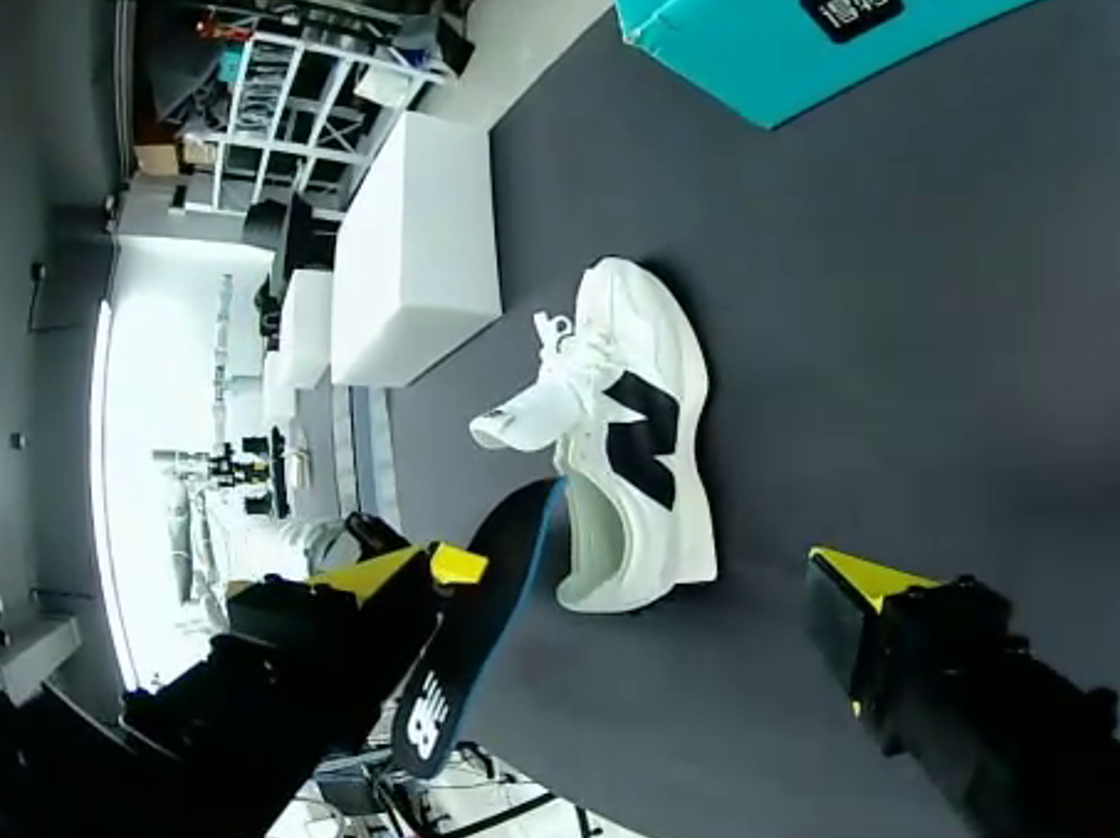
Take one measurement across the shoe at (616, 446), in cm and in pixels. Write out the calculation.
True size ≈ 24.1 cm
Edge pixels: (548, 316), (687, 581)
Size in pixels = √((687 - 548)² + (581 - 316)²) = 299 px
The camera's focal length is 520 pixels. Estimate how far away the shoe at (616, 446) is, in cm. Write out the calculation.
Distance from the camera = focal length · true size / size in pixels = 520 · 24.1 / 299 = 41.9 cm
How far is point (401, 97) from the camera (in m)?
3.033
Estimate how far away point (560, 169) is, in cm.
57.7
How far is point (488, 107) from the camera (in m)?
2.478
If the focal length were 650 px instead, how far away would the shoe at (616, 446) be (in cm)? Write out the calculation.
Distance from the camera = focal length · true size / size in pixels = 650 · 24.1 / 299 = 52.4 cm
